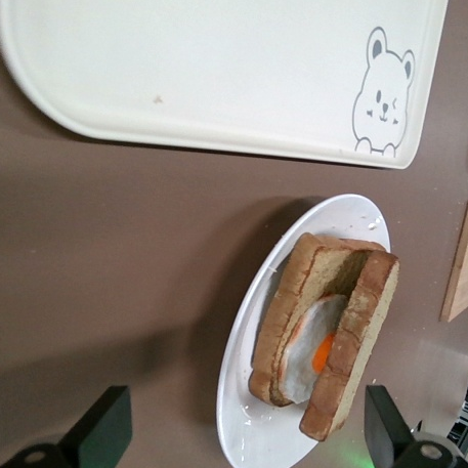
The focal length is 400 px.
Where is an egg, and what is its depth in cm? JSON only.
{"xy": [303, 359], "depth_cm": 29.4}
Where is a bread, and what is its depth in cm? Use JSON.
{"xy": [363, 318], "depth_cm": 26.4}
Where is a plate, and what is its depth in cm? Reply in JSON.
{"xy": [262, 439], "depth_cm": 32.0}
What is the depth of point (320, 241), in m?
0.26
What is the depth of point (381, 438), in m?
0.12
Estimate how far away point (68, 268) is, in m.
0.17
